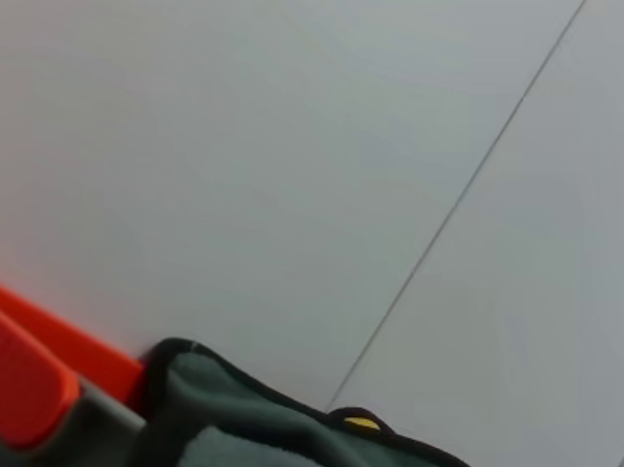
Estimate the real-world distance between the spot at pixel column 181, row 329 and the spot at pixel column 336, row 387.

Somewhere around 11.8 centimeters.

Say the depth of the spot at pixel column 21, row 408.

I'd say 25.9 centimeters.

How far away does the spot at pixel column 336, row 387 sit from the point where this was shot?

It's 54.1 centimeters away.

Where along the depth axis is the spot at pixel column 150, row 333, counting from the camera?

The depth is 44.3 centimeters.

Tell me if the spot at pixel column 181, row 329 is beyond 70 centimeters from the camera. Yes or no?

no

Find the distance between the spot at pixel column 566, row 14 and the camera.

The camera is 57.2 centimeters from the spot at pixel column 566, row 14.

